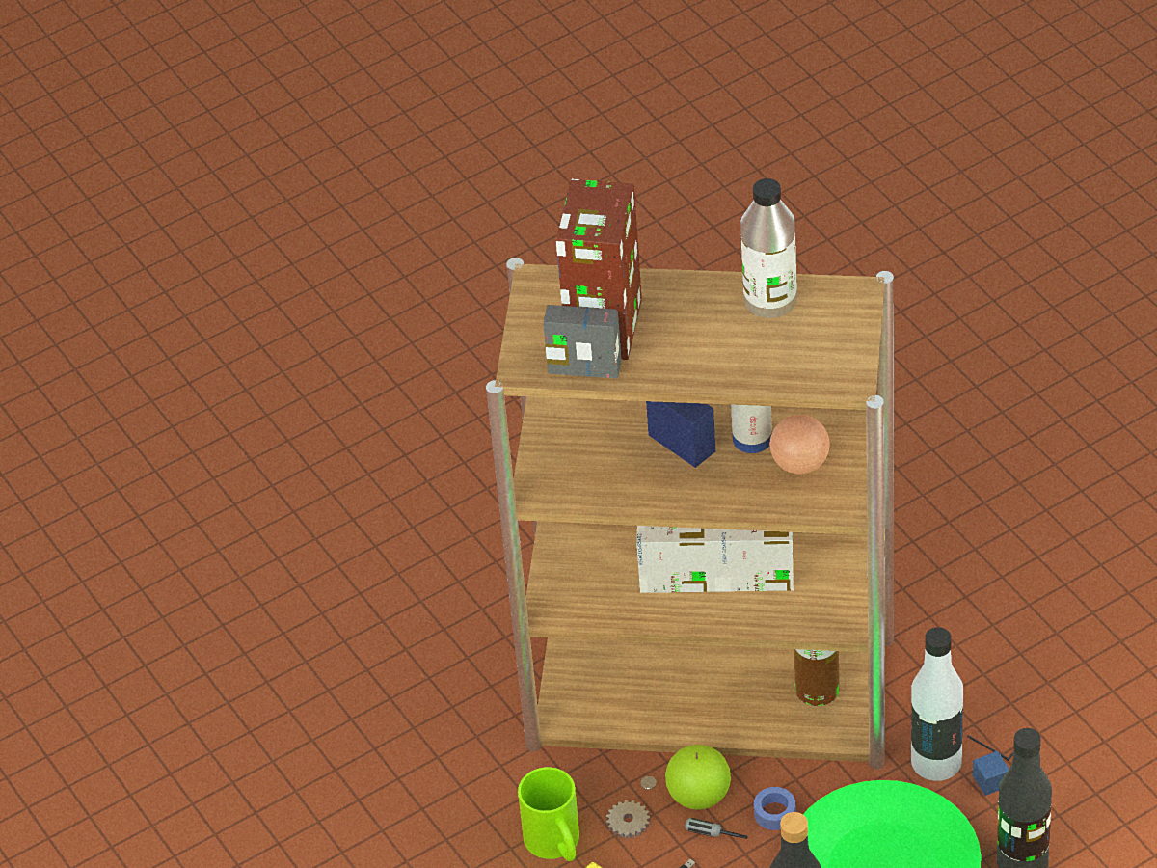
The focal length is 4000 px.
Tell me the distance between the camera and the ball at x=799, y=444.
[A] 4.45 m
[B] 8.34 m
A
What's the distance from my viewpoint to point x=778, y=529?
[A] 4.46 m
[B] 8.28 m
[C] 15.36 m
A
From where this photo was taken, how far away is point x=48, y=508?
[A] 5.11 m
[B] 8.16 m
A
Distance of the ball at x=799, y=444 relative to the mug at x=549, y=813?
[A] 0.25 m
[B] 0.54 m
B
